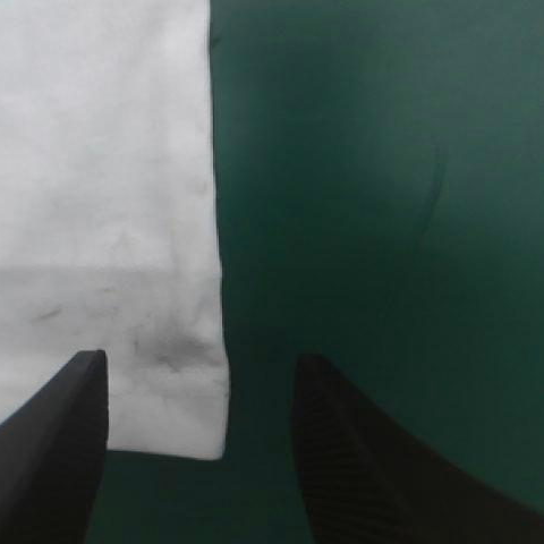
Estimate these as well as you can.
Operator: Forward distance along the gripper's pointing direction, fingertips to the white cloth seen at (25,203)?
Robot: 0.032 m
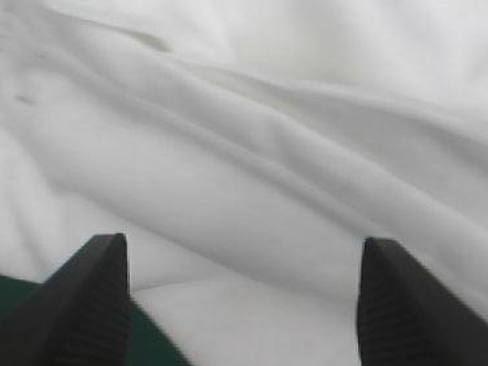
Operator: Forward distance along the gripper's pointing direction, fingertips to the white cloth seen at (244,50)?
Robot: 0.109 m
